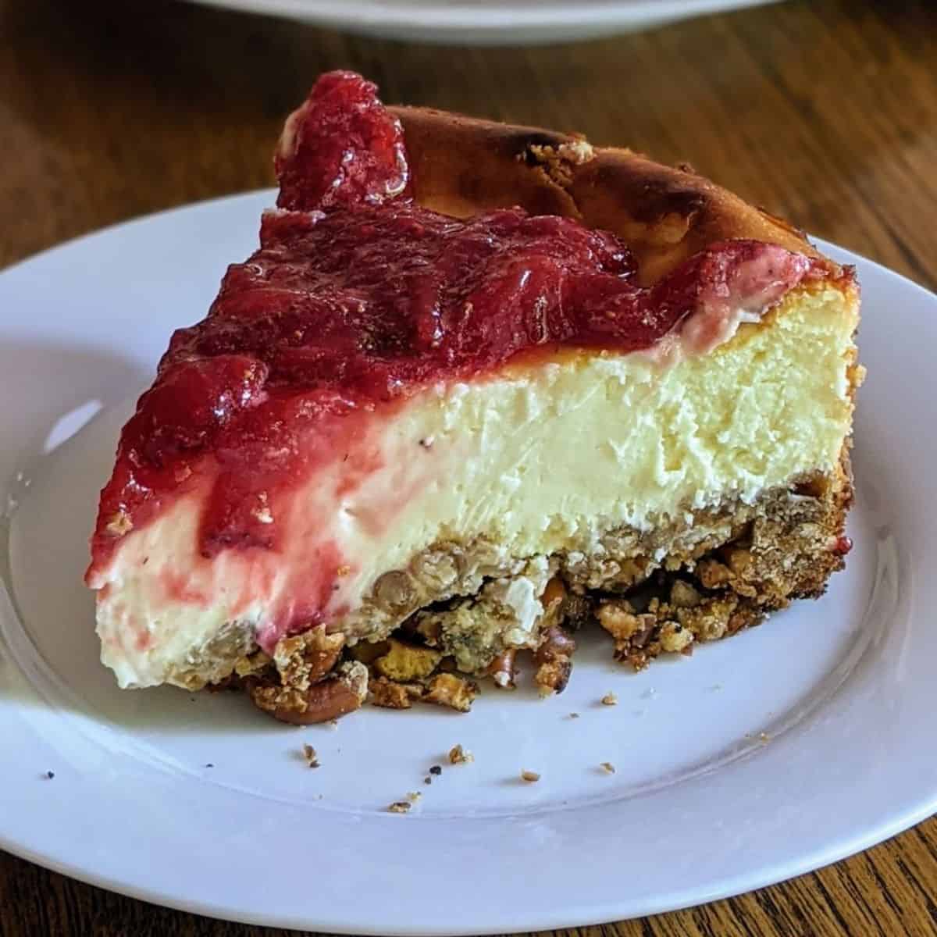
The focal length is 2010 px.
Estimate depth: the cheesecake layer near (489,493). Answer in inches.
11.2
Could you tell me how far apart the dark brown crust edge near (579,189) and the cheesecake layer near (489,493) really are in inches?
2.1
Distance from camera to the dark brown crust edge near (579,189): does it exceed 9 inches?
Yes
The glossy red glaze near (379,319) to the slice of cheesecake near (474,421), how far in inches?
0.8
